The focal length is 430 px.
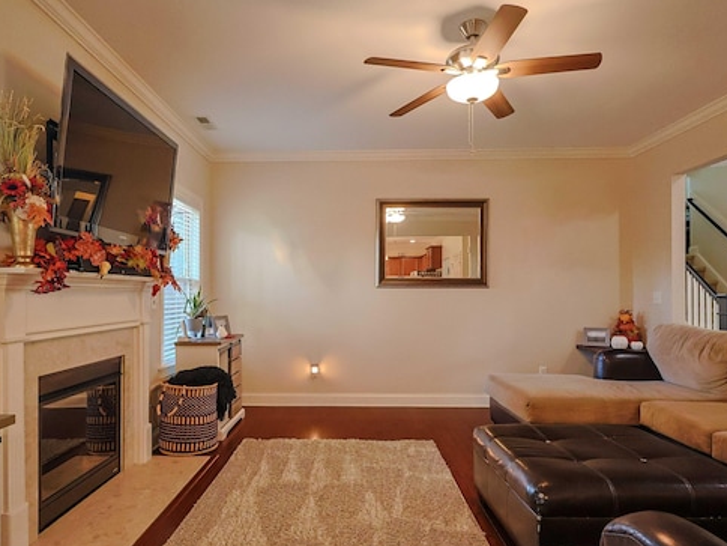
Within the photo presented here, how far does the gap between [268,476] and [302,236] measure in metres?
2.55

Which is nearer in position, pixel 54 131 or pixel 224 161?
pixel 54 131

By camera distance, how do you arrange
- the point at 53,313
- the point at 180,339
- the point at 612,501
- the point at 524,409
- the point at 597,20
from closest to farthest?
the point at 612,501 → the point at 53,313 → the point at 597,20 → the point at 524,409 → the point at 180,339

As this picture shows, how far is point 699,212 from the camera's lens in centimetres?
571

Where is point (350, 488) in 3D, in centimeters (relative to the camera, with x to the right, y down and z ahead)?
(-8, 130, 257)

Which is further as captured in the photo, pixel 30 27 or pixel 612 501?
pixel 30 27

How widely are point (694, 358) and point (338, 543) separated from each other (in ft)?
9.40

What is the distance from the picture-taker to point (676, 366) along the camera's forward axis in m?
3.38

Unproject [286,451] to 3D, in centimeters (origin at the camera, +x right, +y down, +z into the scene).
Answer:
(-58, 133, 314)

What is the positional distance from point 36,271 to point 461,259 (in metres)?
3.82

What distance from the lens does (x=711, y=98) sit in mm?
3535

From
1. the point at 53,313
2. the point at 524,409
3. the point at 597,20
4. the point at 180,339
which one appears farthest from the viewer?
the point at 180,339

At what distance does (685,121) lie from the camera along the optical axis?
3930 millimetres

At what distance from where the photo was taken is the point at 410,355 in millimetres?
4617

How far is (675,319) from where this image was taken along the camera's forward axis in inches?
160

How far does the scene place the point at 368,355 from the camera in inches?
181

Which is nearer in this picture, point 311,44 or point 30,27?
point 30,27

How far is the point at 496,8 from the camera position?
2326mm

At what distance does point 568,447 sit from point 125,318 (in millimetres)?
2665

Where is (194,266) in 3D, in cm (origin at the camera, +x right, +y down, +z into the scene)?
(-169, -6, 418)

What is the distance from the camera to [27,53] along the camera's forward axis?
79.5 inches

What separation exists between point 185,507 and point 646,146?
5.07 m

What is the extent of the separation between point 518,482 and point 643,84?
2986mm
